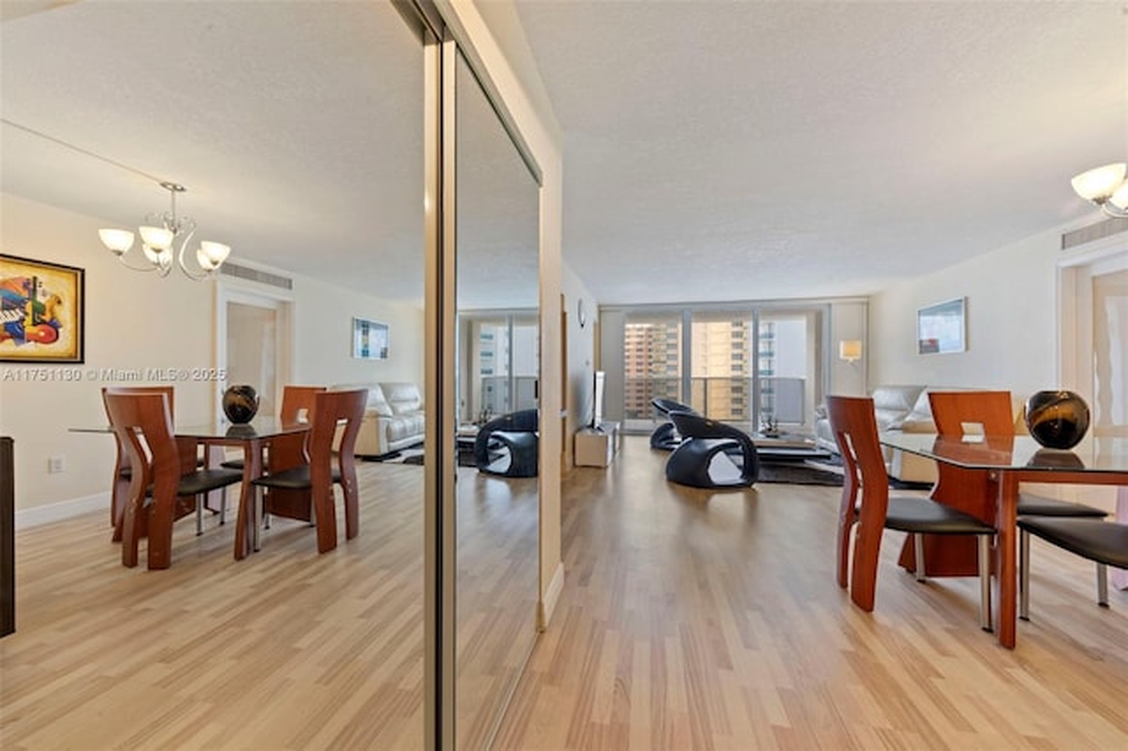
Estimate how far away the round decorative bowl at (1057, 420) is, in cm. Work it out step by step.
Endpoints: (1024, 419), (1090, 419)
Real size ~ 30.5 cm
Size in the image = 1090 - 1024 = 66 px
Focal length ~ 450 px
Distance from the camera = focal length * real size / size in the image = 450 * 30.5 / 66 = 208.0 cm
